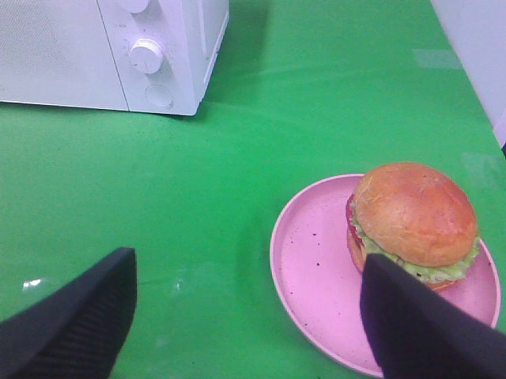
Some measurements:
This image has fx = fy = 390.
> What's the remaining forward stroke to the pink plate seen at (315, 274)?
0.237 meters
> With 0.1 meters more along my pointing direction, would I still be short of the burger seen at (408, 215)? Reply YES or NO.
YES
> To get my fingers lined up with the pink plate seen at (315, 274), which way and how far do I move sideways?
Right 0.068 meters
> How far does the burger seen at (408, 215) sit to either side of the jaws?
Right 0.138 meters
